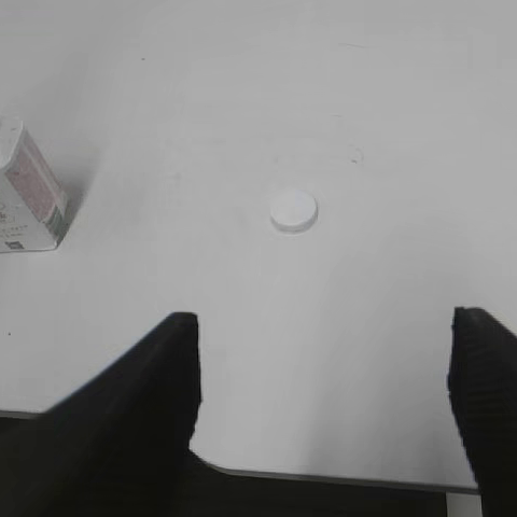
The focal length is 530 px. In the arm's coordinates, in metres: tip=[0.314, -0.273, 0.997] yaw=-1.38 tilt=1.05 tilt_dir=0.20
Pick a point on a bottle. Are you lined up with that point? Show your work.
Bottle: pixel (17, 190)
Spot straight below the gripper: (330, 513)
Error right in the image ≈ -0.207 m
Error up in the image ≈ 0.192 m
Image right, in the arm's axes = (cos(yaw), sin(yaw)) = (cos(-1.38), sin(-1.38)) = (0.190, -0.982)
Image up, in the arm's axes = (-sin(yaw), cos(yaw)) = (0.982, 0.190)
Move = error right × image right + error up × image up = -0.207 × (0.190, -0.982) + 0.192 × (0.982, 0.190) = (0.149, 0.240) m
Goal = tip + move = (0.314, -0.273) + (0.149, 0.240) = (0.463, -0.033) m
Length of the move = √(0.149² + 0.240²) = 0.282 m
Lined up (within 0.02 m)? 0.282 ≥ 0.02, so no
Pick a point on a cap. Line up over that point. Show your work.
Cap: pixel (293, 210)
Spot straight below the gripper: (330, 513)
Error right in the image ≈ -0.026 m
Error up in the image ≈ 0.221 m
Image right, in the arm's axes = (cos(yaw), sin(yaw)) = (cos(-1.38), sin(-1.38)) = (0.190, -0.982)
Image up, in the arm's axes = (-sin(yaw), cos(yaw)) = (0.982, 0.190)
Move = error right × image right + error up × image up = -0.026 × (0.190, -0.982) + 0.221 × (0.982, 0.190) = (0.212, 0.068) m
Goal = tip + move = (0.314, -0.273) + (0.212, 0.068) = (0.526, -0.205) m
Length of the move = √(0.212² + 0.068²) = 0.223 m
Lined up before the move (within 0.02 m)? 0.223 ≥ 0.02, so no
